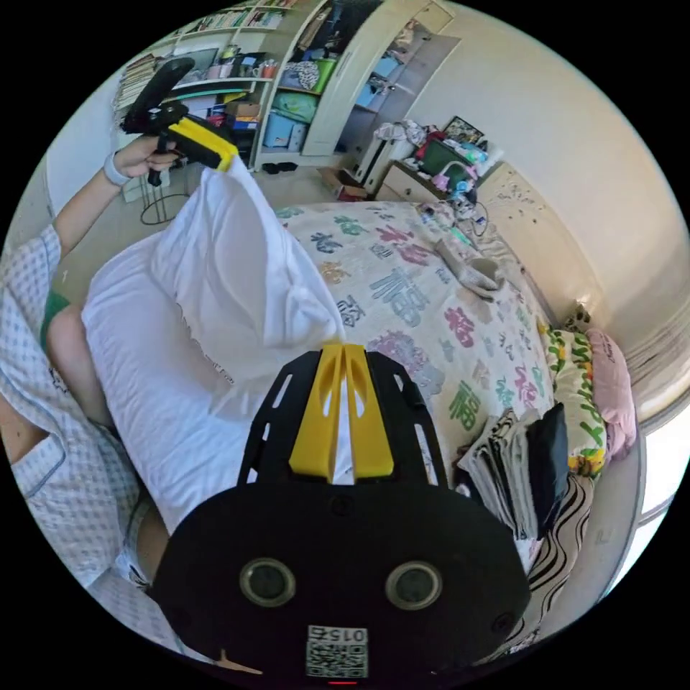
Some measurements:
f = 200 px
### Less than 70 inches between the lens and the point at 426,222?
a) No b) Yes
b

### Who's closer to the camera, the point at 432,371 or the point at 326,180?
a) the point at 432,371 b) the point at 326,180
a

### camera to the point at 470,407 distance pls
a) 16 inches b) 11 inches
a

